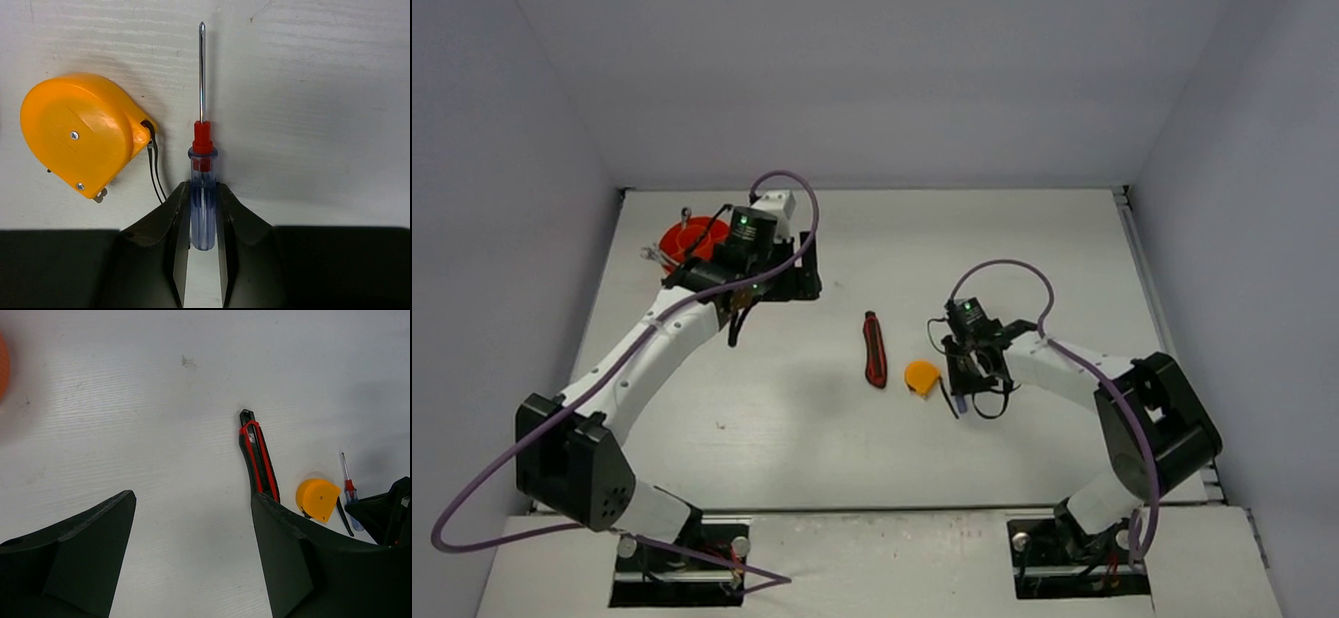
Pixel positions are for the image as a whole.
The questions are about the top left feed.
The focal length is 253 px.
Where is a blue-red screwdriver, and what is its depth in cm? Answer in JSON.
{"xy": [202, 141], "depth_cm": 12.6}
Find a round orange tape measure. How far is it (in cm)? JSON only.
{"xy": [79, 138], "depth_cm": 12.0}
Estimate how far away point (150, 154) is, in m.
0.133
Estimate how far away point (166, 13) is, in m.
0.110
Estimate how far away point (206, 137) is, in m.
0.126
